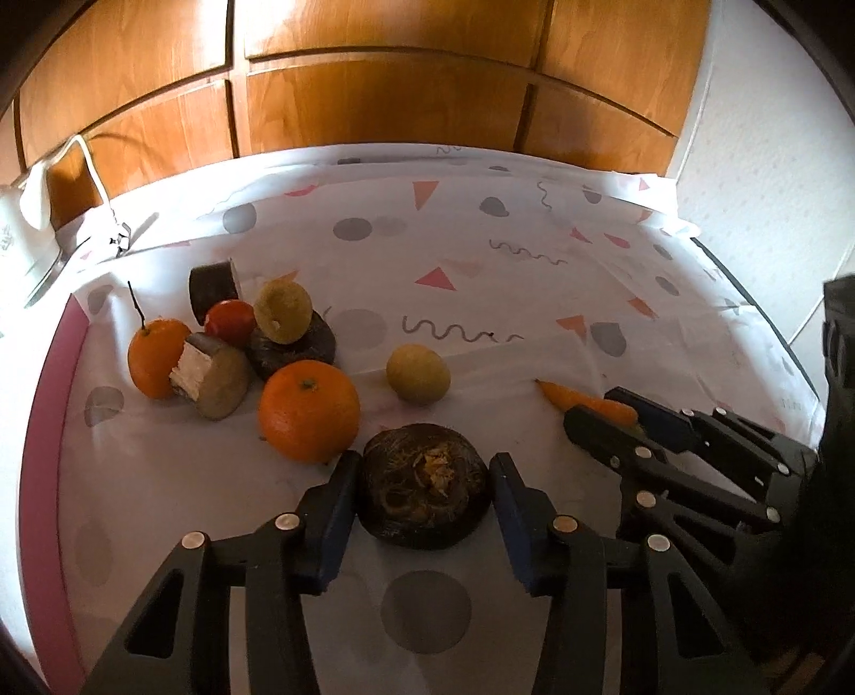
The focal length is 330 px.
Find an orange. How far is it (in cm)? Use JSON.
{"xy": [310, 401], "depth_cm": 10.6}
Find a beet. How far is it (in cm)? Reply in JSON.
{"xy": [422, 491], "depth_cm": 9.9}
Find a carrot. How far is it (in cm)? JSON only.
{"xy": [562, 396], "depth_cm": 15.3}
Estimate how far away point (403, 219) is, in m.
0.254
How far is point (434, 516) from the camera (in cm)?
9.6
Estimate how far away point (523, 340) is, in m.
0.183
